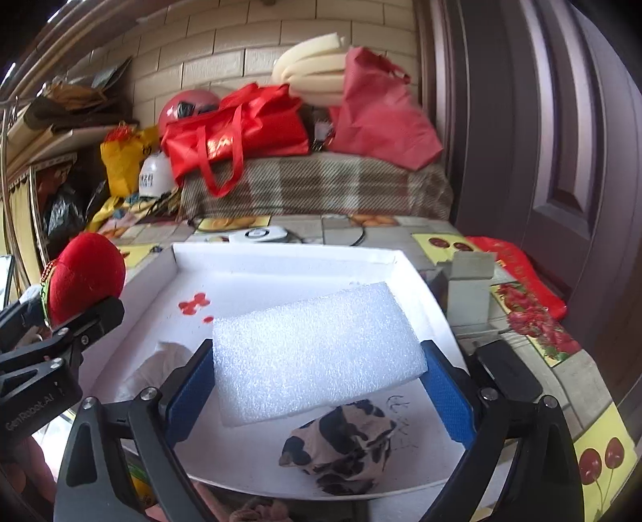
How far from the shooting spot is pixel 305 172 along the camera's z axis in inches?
22.30

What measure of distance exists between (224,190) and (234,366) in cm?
56.2

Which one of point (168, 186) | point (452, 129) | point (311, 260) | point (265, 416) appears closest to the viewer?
point (265, 416)

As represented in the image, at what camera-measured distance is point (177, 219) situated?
663 millimetres

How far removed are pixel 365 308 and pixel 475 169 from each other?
2.078ft

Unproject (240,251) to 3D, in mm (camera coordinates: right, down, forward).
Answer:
(-95, -24, 291)

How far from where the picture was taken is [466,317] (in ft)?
0.723

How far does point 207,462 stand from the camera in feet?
0.363

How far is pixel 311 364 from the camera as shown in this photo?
100mm

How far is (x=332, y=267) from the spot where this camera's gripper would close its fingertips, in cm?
16.8

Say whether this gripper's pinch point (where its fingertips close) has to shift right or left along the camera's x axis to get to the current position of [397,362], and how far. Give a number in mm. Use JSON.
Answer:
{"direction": "right", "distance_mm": 33}

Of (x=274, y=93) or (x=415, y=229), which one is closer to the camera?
(x=415, y=229)

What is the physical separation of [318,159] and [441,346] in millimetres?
521

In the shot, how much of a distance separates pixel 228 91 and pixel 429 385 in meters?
0.903

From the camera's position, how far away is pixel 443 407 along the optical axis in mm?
76

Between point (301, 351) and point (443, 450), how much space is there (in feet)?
0.408

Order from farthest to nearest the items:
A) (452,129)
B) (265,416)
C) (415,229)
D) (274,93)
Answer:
(452,129) > (274,93) > (415,229) > (265,416)

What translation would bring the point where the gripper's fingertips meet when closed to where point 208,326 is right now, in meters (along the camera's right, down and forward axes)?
(-0.106, 0.016, 0.087)

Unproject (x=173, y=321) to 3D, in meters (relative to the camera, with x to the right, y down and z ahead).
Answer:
(-0.148, 0.050, 0.219)

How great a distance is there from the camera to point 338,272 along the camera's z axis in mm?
292

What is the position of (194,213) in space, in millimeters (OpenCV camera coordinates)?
(-346, -166, 619)

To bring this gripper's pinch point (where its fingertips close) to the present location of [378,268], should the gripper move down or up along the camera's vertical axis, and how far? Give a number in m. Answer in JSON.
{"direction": "up", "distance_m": 0.041}

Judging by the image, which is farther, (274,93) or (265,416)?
(274,93)

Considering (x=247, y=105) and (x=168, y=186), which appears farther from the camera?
(x=168, y=186)

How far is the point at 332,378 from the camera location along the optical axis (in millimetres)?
96

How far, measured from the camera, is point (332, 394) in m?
0.092

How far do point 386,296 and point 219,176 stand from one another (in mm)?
576
